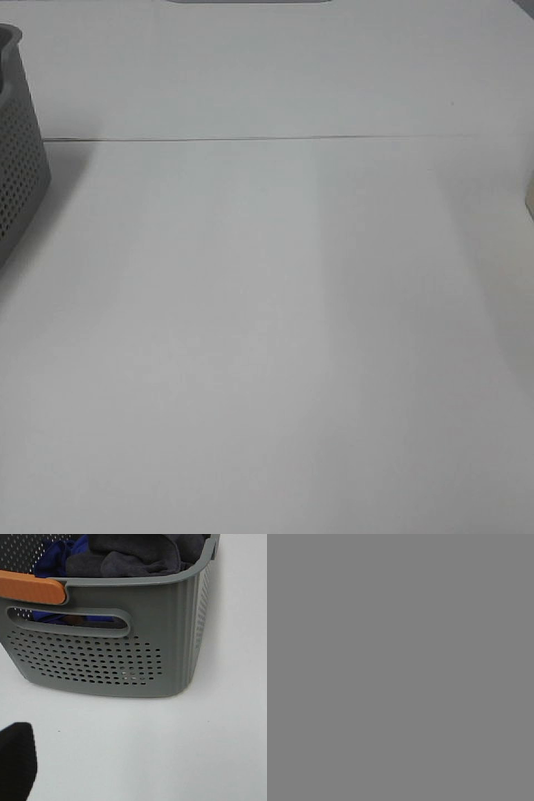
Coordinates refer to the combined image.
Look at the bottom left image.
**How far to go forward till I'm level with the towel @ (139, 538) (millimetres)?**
Along where the gripper points, the separation between its tips and the towel @ (139, 538) is 376 millimetres.

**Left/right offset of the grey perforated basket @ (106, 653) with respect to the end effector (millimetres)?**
The side-to-side move that centers the gripper on the grey perforated basket @ (106, 653) is 65 millimetres to the left.

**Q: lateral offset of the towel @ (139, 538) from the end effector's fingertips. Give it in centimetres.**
Measured left/right from the fingertips, the towel @ (139, 538) sits 3.6 centimetres to the left.

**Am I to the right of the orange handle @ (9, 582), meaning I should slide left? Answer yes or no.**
yes

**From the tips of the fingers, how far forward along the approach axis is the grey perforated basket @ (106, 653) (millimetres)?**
The approach depth from the fingertips to the grey perforated basket @ (106, 653) is about 240 millimetres.

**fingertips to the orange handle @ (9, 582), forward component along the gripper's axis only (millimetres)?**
Along the tool axis, the orange handle @ (9, 582) sits beyond the tool tip by 197 millimetres.

